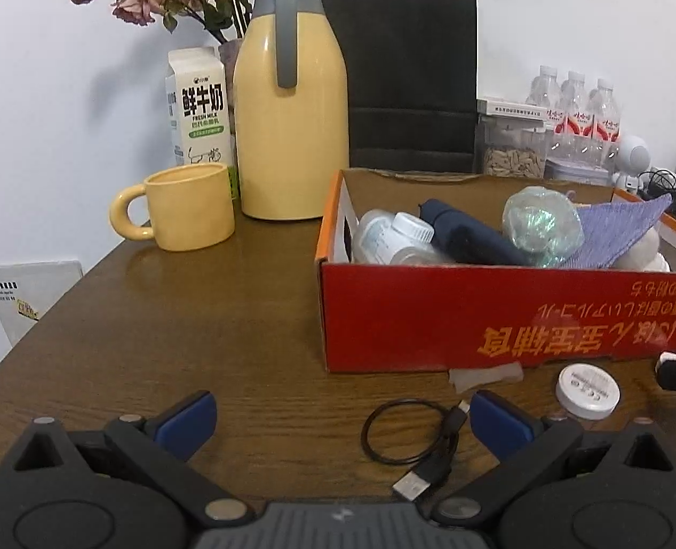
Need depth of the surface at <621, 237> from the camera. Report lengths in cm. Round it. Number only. 20
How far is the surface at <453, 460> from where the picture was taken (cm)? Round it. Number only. 17
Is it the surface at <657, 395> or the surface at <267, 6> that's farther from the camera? surface at <267, 6>
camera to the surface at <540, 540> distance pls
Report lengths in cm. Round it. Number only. 4
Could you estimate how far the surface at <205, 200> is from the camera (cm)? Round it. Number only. 39
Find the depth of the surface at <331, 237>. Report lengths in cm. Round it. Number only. 23
